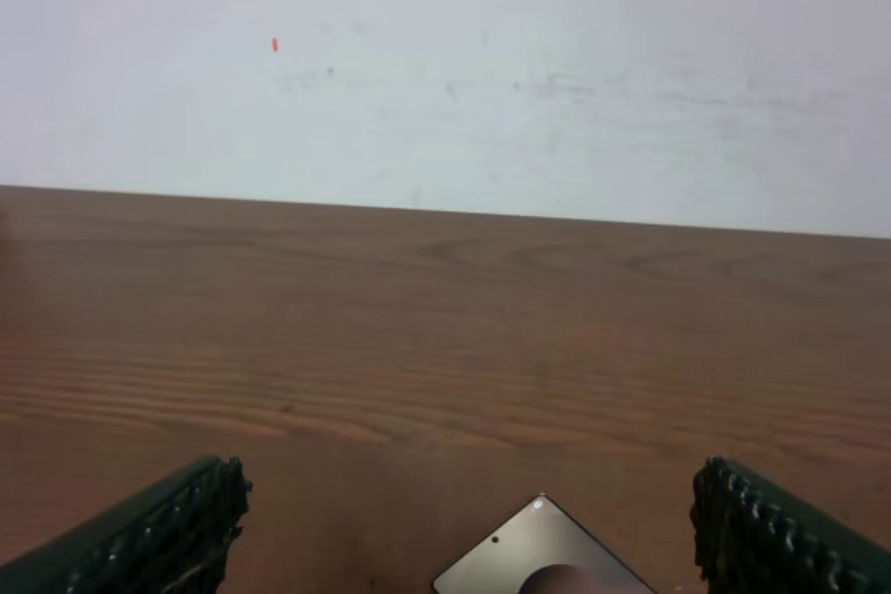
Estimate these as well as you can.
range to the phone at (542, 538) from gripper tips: 18.5 centimeters
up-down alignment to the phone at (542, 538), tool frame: down: 14.5 centimeters
